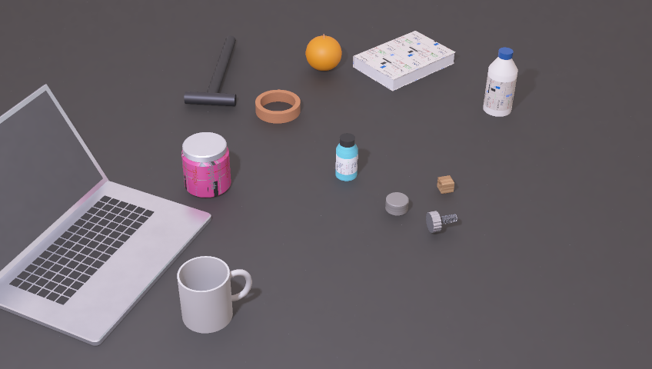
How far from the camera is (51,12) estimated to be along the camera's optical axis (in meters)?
2.279

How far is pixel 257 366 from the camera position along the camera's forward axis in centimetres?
136.1

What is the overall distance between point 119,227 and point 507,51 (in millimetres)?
867

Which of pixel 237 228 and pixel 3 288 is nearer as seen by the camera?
pixel 3 288

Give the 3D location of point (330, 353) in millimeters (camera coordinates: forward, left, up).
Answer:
(1384, -7, -262)

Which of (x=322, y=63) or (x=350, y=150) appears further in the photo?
(x=322, y=63)

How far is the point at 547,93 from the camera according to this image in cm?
199.6

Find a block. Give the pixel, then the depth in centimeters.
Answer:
(445, 184), 169.0 centimeters

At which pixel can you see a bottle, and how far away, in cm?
(500,84), 187.1 cm

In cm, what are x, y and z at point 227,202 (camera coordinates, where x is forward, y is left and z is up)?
(167.5, 18.6, -3.4)

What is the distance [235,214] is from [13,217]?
15.28 inches

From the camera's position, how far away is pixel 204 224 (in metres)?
1.613

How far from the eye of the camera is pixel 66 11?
89.90 inches

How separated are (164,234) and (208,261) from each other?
0.626 ft

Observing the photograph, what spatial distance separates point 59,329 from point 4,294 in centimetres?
13.1

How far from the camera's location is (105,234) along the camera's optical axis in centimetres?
158.1

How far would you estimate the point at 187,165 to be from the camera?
1.647 m

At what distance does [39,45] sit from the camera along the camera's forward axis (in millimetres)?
2142

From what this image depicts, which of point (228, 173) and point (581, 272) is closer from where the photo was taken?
point (581, 272)
